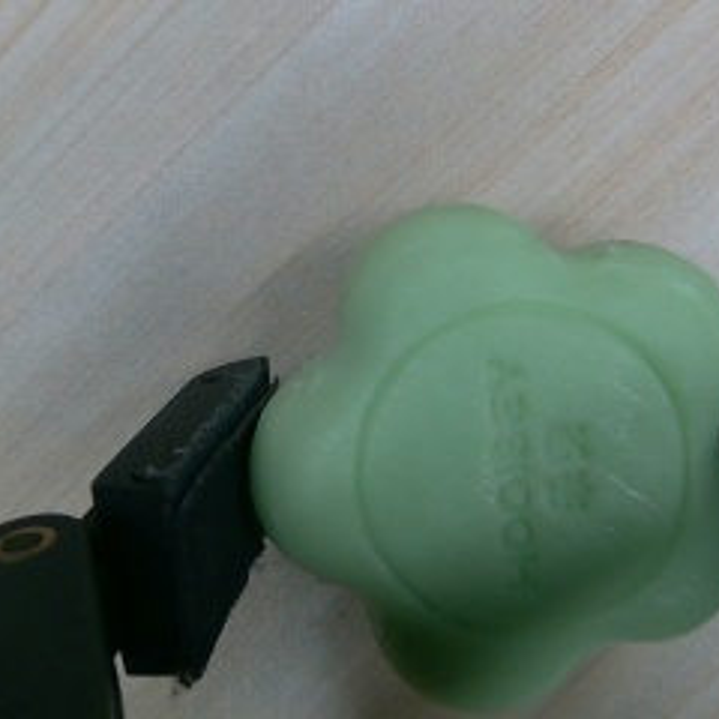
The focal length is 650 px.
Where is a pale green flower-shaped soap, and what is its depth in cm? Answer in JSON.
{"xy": [498, 483], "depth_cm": 7.0}
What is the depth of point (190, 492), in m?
0.07
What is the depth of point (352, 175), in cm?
10.7
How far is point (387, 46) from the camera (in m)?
0.11
